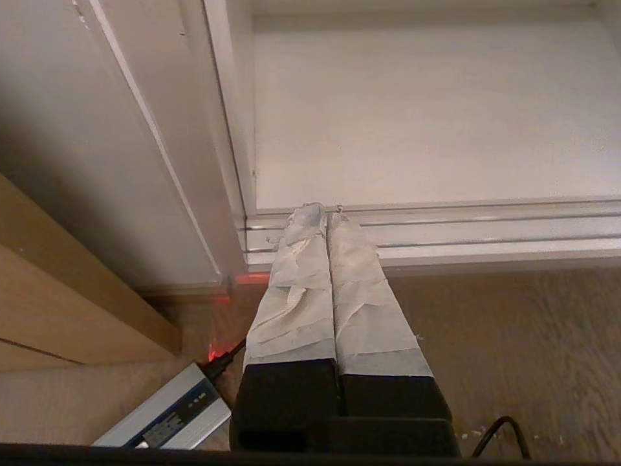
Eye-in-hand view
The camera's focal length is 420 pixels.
measured depth of the surface at (x=592, y=139) = 82 centimetres.
camera-to-surface at (x=391, y=67) distance = 85 centimetres.
depth of the surface at (x=426, y=147) = 78 centimetres.
lens-to-surface at (x=546, y=347) distance = 71 centimetres.
shallower of the surface at (x=138, y=104) and the surface at (x=588, y=417) = The surface at (x=138, y=104).
the surface at (x=540, y=251) camera range = 73 centimetres.
